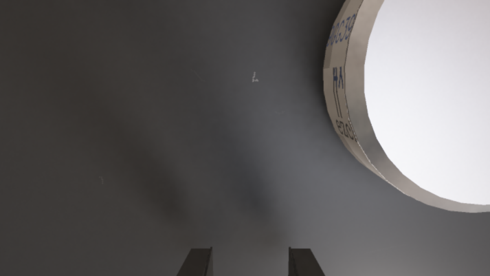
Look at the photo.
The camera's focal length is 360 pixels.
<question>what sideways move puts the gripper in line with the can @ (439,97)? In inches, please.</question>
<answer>2.0 in to the right</answer>
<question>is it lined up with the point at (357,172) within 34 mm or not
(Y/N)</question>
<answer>N</answer>
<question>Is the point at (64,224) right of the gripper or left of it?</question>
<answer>left</answer>
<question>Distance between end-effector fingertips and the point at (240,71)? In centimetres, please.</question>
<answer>7.0 cm</answer>
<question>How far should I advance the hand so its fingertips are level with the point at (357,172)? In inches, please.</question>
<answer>0.7 in</answer>
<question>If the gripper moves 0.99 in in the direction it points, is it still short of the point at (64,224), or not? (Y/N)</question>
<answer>N</answer>
